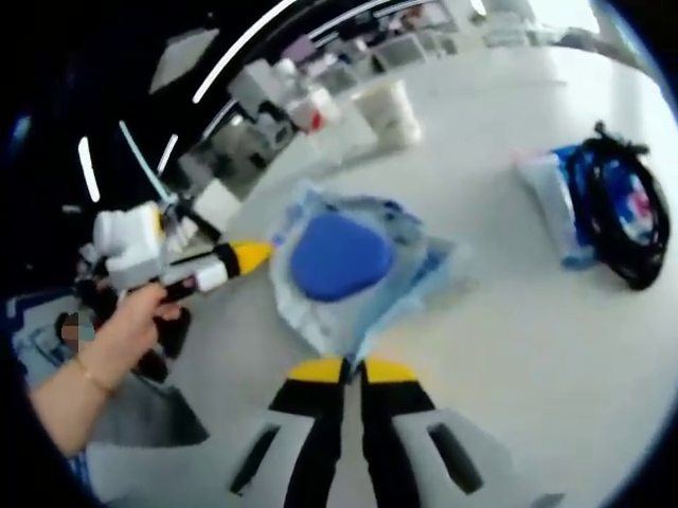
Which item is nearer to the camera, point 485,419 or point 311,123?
point 485,419

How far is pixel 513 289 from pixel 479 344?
3.8cm

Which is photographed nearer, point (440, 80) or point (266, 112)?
point (440, 80)

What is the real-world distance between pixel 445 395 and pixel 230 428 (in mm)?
193

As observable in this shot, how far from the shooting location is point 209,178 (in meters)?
4.502

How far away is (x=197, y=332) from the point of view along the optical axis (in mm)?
277

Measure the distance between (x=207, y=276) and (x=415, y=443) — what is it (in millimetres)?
212

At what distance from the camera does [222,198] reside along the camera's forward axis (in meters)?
1.619

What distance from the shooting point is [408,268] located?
0.469ft

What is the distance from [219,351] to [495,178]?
1.092 ft

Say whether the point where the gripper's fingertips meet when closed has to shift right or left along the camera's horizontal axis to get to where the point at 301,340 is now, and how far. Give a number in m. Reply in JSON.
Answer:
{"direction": "left", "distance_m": 0.049}

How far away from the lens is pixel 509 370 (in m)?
0.083

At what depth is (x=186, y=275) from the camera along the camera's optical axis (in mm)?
174

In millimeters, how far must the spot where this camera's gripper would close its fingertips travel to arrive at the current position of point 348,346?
13

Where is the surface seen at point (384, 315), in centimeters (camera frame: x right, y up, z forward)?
(2.2, -3.4, 13.4)

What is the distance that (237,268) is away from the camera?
21.5 centimetres

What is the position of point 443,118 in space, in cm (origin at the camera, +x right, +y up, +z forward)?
(13.1, 19.6, 24.8)

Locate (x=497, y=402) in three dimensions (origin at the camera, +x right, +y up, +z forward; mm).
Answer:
(74, -71, 77)

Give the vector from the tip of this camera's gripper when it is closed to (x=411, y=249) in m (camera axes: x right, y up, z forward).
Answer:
(0.031, 0.062, 0.021)

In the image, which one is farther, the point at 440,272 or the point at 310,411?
the point at 440,272

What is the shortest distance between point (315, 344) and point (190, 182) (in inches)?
235.24

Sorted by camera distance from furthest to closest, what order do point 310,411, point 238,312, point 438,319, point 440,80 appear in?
1. point 440,80
2. point 238,312
3. point 438,319
4. point 310,411

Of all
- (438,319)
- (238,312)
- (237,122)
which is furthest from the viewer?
(237,122)

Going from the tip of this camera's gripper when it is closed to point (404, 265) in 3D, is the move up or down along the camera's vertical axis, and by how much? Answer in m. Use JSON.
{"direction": "up", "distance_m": 0.052}

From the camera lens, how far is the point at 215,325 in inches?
10.02

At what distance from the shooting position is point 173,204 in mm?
355

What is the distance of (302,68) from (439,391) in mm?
3510
